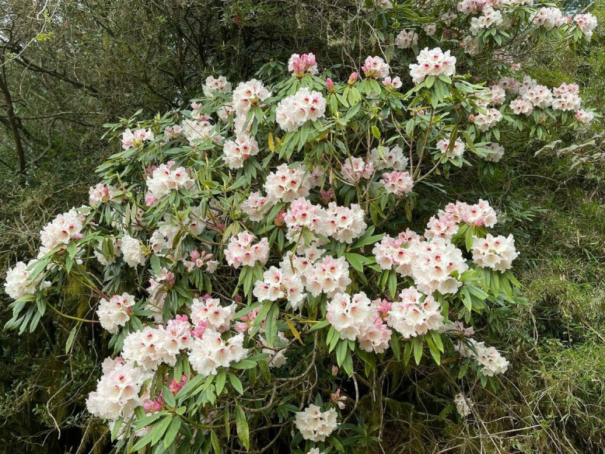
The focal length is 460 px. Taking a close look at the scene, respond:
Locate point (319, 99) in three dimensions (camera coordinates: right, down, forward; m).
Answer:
(0.06, -0.43, 1.54)

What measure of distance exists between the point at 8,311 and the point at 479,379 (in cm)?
228

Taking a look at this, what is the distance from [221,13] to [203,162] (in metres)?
1.16

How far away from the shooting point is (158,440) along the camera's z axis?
1.20 m

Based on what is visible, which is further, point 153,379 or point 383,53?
point 383,53

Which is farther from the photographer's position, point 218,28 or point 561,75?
point 561,75

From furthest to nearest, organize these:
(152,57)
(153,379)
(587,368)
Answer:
(152,57) → (587,368) → (153,379)

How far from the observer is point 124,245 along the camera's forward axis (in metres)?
1.71

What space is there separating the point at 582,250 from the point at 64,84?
10.4 ft

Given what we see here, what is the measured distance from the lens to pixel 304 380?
1771mm

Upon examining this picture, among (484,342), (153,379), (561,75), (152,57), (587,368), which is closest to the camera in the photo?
(153,379)

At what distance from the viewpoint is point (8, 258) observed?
2226mm

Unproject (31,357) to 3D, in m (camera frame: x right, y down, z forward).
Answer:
(-1.35, 0.65, 2.28)

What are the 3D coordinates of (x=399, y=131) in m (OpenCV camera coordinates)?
(0.39, -0.39, 1.86)

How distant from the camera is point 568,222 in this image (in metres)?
2.53

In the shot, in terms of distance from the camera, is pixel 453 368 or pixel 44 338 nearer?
pixel 453 368

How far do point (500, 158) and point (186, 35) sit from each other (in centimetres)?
185

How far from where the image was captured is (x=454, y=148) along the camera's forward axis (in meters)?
1.92

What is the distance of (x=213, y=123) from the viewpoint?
2212mm

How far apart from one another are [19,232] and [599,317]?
8.99 ft

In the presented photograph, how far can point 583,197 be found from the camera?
8.85 feet

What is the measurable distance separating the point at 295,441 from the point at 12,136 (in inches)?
98.9

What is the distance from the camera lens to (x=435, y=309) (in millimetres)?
1296
